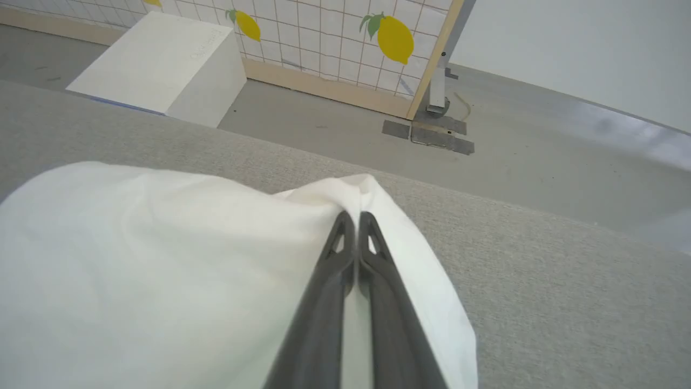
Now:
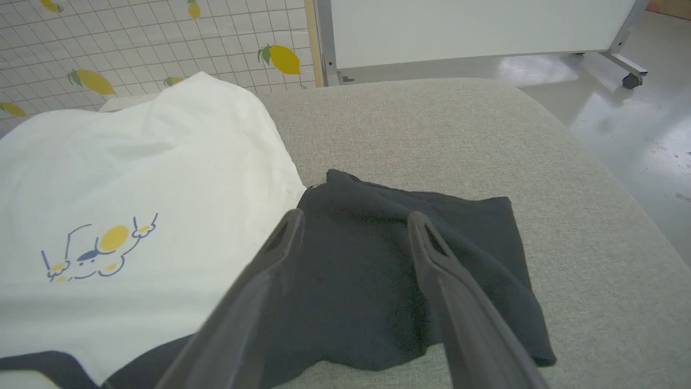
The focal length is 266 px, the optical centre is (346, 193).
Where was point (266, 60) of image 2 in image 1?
[370, 33]
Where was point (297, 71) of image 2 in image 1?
[403, 60]
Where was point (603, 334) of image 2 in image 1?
out of view
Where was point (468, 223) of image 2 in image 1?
out of view
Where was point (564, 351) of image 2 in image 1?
out of view
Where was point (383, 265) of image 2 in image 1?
out of view
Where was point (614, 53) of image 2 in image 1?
out of view
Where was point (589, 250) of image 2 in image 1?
out of view
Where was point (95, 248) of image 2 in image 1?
out of view
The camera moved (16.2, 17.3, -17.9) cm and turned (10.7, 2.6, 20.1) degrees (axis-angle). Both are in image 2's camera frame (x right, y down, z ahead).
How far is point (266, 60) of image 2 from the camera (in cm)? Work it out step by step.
In image 1: (370, 33)
Lens distortion: small
With the camera's turn undone = (370, 33) rotated by (-10.7, -2.6, -20.1) degrees = (313, 97)
Parallax in x = 313 - 266 = 47 px
Pixels from centre = 313 - 346 = -33 px
Depth = (focal length · move right - pixels from centre · move ahead) / parallax = (266 · 16.2 - (-33) · (-17.9)) / 47 = (4309.2 - 590.7) / 47 = 3718.5 / 47 = 79.1 cm
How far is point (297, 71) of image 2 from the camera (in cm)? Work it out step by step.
In image 1: (403, 60)
Lens distortion: small
With the camera's turn undone = (403, 60) rotated by (-10.7, -2.6, -20.1) degrees = (350, 109)
Parallax in x = 350 - 297 = 53 px
Pixels from centre = 350 - 346 = 4 px
Depth = (focal length · move right - pixels from centre · move ahead) / parallax = (266 · 16.2 - 4 · (-17.9)) / 53 = (4309.2 - (-71.6)) / 53 = 4380.8 / 53 = 82.7 cm
